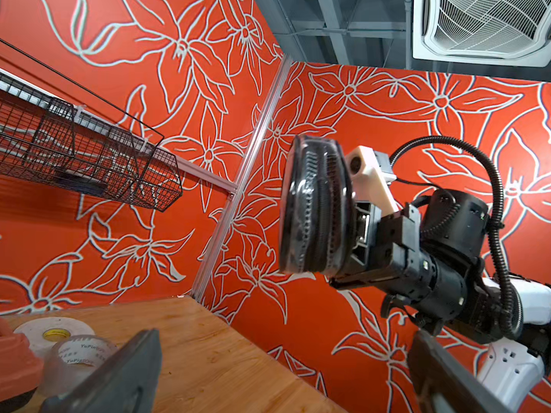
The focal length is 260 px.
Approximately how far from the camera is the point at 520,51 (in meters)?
1.770

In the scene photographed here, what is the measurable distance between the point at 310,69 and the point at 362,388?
3.324ft

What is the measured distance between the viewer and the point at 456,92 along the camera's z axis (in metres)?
0.734

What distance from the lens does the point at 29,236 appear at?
1.789 feet

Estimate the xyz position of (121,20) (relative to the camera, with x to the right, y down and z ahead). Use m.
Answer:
(-0.327, -0.373, 0.554)

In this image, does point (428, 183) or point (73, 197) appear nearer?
point (73, 197)

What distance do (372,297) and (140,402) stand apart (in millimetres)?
756

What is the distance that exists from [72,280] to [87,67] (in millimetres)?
449

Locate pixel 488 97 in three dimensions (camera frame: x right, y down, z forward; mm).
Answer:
(604, -290, 694)

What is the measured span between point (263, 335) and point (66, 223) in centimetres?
62.6

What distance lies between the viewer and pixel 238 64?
853mm

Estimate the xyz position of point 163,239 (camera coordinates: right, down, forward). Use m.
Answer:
(-0.343, 0.093, 0.820)

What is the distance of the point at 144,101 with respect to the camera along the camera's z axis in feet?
2.114

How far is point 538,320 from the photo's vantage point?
33.8cm

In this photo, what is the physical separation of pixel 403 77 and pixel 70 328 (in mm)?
1067

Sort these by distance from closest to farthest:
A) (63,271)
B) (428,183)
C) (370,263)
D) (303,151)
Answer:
(303,151) < (370,263) < (63,271) < (428,183)

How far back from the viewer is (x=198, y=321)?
77.9 centimetres

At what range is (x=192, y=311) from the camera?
0.828 metres

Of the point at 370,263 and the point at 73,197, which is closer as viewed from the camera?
the point at 370,263

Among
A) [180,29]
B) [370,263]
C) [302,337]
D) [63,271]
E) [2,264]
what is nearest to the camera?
[370,263]

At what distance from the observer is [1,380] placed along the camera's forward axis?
1.102 feet

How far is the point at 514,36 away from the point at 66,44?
2529 mm

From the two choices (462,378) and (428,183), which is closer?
(462,378)
